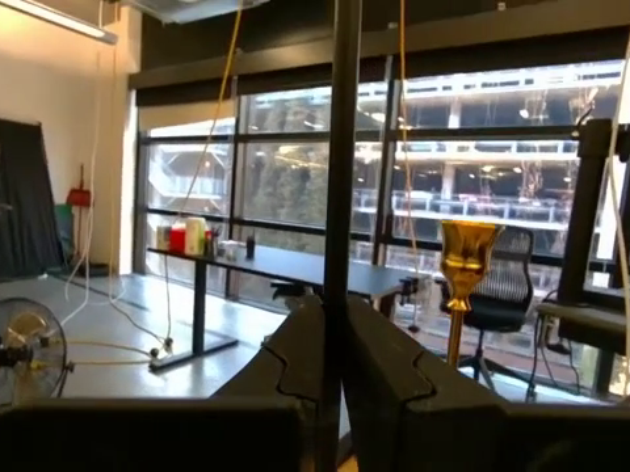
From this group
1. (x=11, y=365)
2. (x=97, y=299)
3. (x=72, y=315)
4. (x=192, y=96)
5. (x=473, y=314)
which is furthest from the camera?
(x=192, y=96)

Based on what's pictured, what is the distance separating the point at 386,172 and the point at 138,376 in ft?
7.716

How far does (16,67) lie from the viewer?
4202 millimetres

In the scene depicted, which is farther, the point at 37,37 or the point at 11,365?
the point at 37,37

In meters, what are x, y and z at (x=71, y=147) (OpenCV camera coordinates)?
(-2.816, -1.023, 4.720)

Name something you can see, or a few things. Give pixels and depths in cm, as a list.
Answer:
- floor fan [7, 353]: 185.8 cm

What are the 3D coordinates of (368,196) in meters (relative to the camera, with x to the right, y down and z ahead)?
(0.434, -0.332, 3.577)

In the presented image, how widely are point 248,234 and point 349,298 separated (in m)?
4.107

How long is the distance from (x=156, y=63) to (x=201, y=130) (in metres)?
0.951

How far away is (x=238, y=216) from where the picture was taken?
4.228 meters

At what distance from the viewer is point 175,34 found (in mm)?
4361

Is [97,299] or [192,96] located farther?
[192,96]

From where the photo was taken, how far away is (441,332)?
124.07 inches

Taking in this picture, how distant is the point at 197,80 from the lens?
13.939 feet

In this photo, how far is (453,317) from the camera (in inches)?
8.91

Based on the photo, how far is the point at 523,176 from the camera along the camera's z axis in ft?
9.974

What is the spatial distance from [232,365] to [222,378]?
0.198 metres

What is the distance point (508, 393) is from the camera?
2751mm
